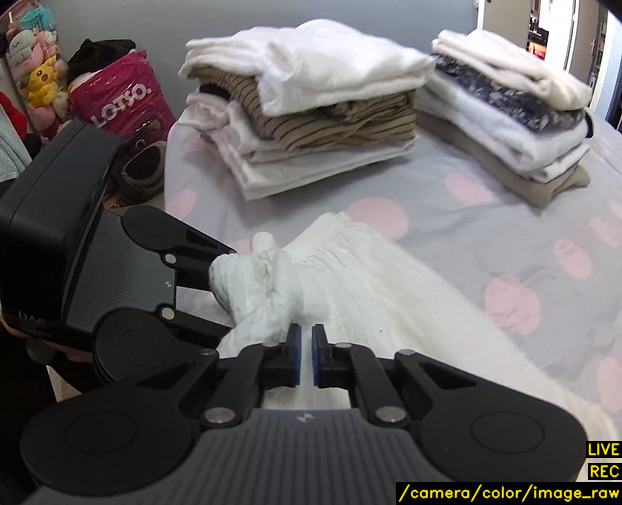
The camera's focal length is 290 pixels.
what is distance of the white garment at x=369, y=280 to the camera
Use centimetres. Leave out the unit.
25.2
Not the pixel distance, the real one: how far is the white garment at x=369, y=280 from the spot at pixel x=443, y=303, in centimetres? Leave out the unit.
6.8
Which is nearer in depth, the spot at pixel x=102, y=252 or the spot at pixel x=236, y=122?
spot at pixel x=102, y=252
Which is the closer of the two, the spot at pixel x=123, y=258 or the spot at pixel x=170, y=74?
spot at pixel x=123, y=258
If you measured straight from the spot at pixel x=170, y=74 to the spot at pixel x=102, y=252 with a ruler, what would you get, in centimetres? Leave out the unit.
147.0
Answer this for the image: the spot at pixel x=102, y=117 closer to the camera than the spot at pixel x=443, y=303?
no
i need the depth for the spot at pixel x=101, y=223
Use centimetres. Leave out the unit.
13.6
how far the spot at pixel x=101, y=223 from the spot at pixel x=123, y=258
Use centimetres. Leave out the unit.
2.7
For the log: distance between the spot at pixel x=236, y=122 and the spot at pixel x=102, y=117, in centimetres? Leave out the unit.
106.3
